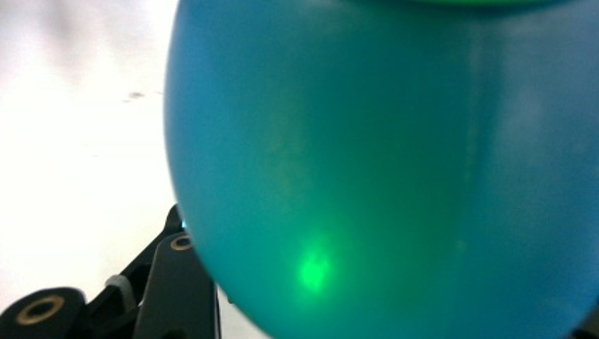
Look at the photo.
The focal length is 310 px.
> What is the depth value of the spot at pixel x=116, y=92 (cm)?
Close to 25.3 cm.
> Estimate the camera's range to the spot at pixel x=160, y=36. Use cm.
I'd say 29.0 cm.
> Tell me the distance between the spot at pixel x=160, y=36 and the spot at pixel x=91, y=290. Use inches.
approx 9.0 in
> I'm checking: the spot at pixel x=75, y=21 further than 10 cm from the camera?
Yes.
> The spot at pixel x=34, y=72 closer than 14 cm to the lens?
No.
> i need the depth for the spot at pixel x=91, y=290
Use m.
The camera is 0.176 m from the spot at pixel x=91, y=290.
